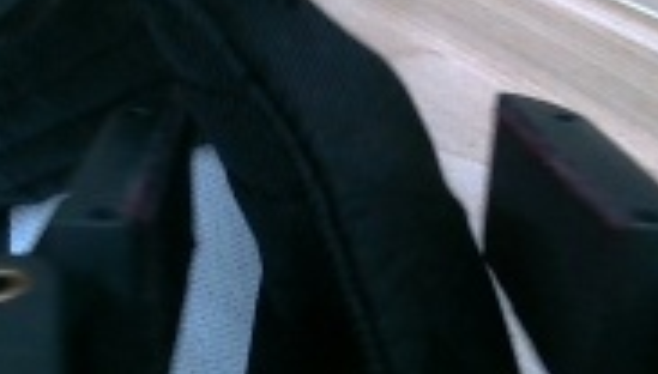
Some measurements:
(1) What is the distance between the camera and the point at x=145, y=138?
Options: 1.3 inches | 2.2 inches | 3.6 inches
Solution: 3.6 inches
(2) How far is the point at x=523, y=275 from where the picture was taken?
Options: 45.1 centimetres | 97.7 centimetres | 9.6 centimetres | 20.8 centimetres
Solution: 9.6 centimetres
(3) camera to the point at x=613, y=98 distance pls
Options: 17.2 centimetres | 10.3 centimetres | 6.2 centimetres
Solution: 17.2 centimetres
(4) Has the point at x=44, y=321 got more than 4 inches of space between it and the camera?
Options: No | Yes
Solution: No
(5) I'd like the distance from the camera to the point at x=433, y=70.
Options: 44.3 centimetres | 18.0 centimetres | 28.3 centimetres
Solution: 18.0 centimetres
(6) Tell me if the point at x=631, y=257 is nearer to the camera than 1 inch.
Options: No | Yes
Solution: No
